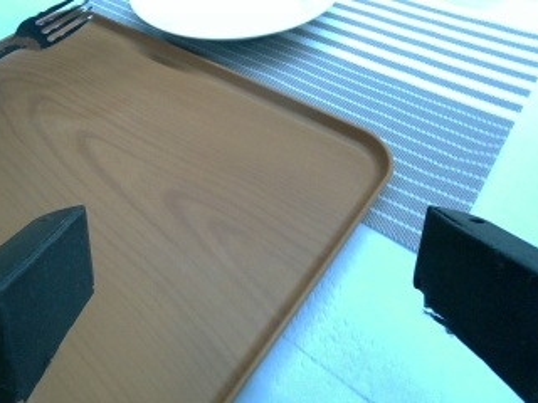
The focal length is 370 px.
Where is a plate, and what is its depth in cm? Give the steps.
Pixel: (221, 20)
Edge pixels: (145, 20), (308, 20)
Size in the image = 308 − 145 = 163 px
Actual size ≈ 14.9 cm
Depth = focal length × actual size ÷ size in the image = 370 × 14.9 ÷ 163 = 33.8 cm
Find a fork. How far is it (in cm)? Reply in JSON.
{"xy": [46, 29], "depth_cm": 35.0}
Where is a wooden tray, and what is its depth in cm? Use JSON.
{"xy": [226, 182], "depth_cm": 25.0}
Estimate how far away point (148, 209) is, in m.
0.241
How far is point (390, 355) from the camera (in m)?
0.183
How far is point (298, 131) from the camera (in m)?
0.273
